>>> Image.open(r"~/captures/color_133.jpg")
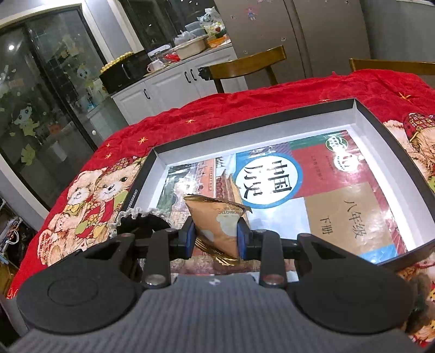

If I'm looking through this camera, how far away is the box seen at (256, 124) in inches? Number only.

10.6

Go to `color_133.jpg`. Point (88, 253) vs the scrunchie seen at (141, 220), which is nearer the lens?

point (88, 253)

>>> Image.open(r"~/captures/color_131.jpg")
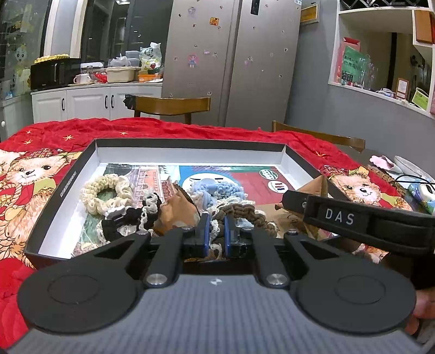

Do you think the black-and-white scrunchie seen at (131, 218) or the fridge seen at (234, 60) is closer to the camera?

black-and-white scrunchie

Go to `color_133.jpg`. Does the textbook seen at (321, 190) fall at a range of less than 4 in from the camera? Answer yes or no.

no

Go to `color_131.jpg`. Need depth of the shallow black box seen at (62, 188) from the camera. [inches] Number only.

6.5

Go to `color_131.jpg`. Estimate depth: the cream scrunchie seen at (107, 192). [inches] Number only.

8.4

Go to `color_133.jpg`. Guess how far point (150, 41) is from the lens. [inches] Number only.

72.6

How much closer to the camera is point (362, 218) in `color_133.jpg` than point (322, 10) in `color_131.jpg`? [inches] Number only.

32.6

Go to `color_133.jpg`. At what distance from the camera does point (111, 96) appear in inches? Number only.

72.8

